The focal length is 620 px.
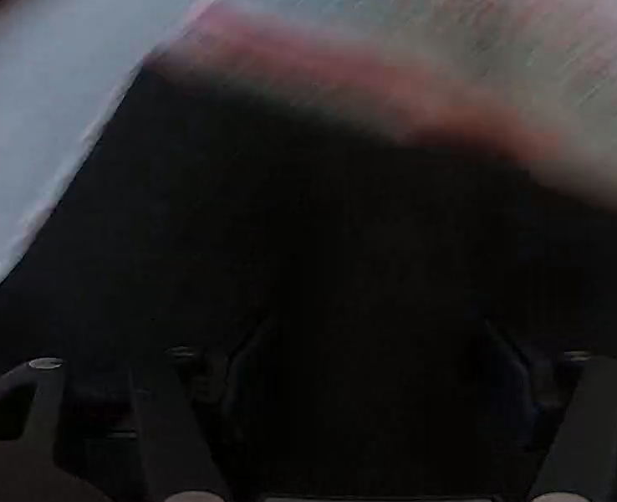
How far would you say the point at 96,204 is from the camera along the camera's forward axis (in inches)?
7.17

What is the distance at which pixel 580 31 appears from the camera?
8.60 inches

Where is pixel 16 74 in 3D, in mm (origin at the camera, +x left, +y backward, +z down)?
(113, -212, -64)

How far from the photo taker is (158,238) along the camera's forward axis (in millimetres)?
177

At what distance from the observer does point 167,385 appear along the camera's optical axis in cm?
9.5

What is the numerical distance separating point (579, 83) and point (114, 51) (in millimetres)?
172

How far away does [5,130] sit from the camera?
0.658 ft

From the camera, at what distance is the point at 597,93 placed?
0.670 ft

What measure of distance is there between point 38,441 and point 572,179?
0.172m

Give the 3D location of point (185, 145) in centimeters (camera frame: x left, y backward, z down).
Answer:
(3.9, -19.2, -3.2)

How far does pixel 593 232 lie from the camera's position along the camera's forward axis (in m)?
0.179

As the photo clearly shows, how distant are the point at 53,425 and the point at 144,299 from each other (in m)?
0.087

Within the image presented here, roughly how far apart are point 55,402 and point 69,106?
5.68 inches

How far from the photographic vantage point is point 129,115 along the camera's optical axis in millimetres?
197

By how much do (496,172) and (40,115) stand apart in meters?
0.157

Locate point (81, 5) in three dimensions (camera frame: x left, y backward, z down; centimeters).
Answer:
(9.4, -22.7, -9.6)

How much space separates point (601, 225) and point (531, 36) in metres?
0.082

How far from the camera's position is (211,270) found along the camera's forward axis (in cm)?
17.3
